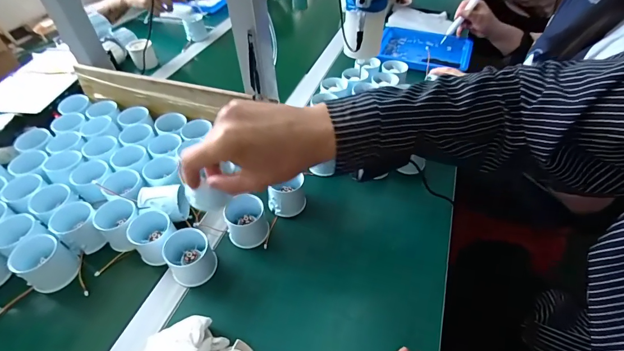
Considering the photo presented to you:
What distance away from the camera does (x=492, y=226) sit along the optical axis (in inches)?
33.83

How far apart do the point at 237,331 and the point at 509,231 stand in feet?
2.499

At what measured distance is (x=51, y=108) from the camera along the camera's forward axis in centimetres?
59.9

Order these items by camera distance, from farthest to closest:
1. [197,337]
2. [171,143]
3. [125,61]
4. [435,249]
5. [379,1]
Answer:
[125,61], [171,143], [435,249], [379,1], [197,337]

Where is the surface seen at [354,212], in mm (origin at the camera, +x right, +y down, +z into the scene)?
(67, 58, 515)

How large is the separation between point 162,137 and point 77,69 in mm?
235

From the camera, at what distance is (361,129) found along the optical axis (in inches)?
11.98

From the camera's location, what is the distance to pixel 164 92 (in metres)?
0.554

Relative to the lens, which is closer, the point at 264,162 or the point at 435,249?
the point at 264,162

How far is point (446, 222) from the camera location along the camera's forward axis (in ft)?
1.662

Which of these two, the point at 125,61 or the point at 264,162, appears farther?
the point at 125,61

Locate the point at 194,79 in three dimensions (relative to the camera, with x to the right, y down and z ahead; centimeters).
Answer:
(-34.9, -28.4, 97.1)

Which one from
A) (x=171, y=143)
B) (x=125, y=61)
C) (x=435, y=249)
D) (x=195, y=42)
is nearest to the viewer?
(x=435, y=249)

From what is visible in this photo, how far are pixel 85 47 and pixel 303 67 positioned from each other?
1.486m

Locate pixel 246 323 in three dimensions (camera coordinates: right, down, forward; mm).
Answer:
(-74, 168, 369)

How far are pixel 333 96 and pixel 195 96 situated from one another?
0.241 metres

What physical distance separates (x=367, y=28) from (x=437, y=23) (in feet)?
2.028

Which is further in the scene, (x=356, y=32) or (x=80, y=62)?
(x=80, y=62)

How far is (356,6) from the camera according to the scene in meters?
0.419

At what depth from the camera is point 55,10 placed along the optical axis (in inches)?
20.98

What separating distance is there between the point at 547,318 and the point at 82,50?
87.9 cm

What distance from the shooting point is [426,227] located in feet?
1.663

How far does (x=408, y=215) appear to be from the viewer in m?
0.519
